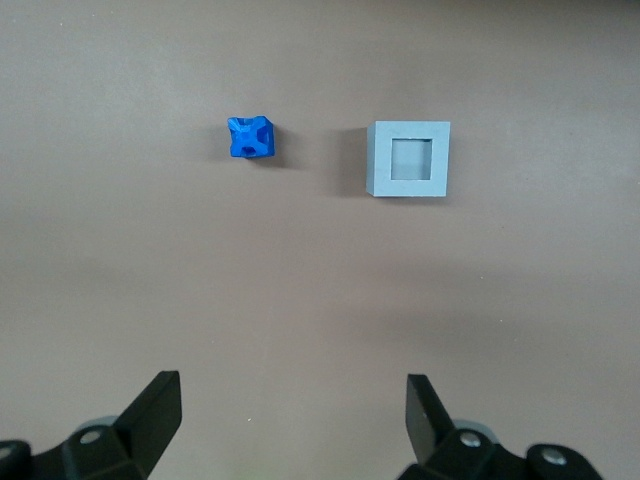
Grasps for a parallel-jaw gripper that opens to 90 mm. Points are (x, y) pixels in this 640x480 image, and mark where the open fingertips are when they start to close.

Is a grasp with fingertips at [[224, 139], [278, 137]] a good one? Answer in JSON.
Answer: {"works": true}

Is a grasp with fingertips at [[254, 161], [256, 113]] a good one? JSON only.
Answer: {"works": true}

